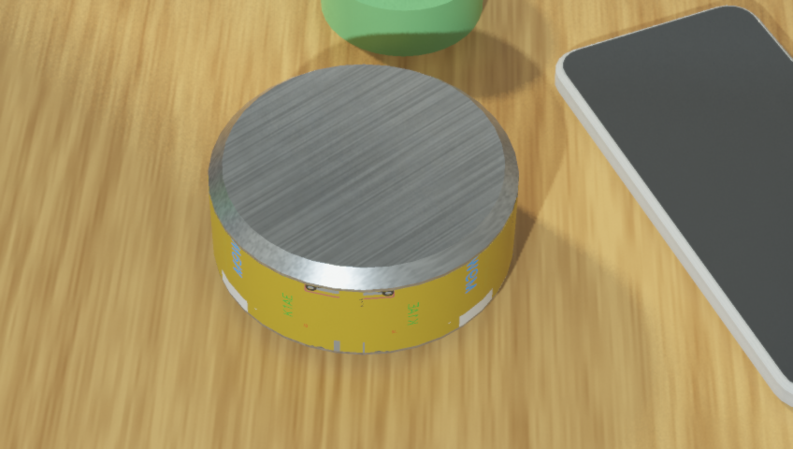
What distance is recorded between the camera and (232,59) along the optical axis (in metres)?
0.611

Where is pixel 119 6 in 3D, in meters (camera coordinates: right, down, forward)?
(-0.089, -0.070, 0.627)

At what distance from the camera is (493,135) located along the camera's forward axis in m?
0.541

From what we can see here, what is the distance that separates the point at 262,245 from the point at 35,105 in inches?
4.67

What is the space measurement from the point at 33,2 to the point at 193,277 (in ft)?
0.425

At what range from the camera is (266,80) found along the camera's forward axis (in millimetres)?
605

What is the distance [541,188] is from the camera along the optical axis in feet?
1.889

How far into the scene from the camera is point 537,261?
557 millimetres

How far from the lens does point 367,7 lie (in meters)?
0.601

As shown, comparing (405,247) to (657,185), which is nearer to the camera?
(405,247)

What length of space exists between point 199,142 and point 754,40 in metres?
0.174

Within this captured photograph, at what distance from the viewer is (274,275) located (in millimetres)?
514

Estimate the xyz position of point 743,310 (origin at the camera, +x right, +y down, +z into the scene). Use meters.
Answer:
(0.095, 0.023, 0.535)

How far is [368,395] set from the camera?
52.4 centimetres

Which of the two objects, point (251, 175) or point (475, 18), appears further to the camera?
point (475, 18)

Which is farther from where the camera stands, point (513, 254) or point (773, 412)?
point (513, 254)

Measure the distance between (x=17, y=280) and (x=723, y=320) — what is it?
197mm

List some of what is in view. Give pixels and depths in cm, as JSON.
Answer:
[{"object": "can", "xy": [363, 209], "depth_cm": 52.1}]
